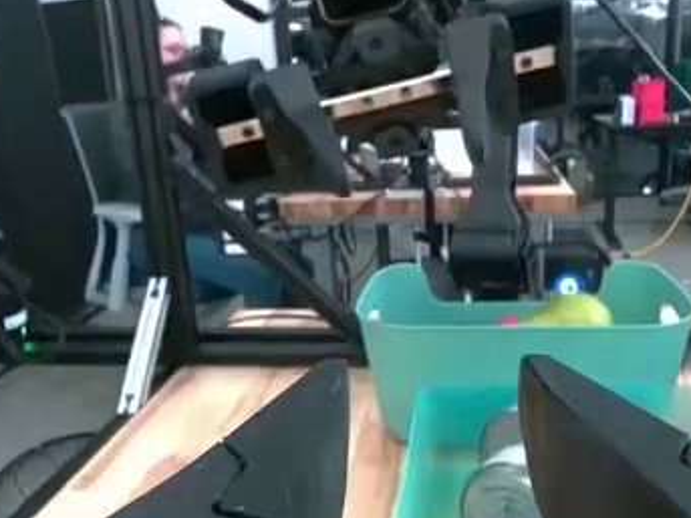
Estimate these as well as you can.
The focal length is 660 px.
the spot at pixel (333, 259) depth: 180.8 centimetres
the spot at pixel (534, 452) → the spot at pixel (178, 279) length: 68.3 centimetres
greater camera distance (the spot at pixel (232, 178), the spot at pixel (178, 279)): the spot at pixel (178, 279)
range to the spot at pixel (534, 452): 9.5 centimetres
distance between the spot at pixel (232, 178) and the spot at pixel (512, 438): 25.7 centimetres
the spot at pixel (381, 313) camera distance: 62.5 centimetres
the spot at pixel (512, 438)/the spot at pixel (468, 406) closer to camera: the spot at pixel (512, 438)
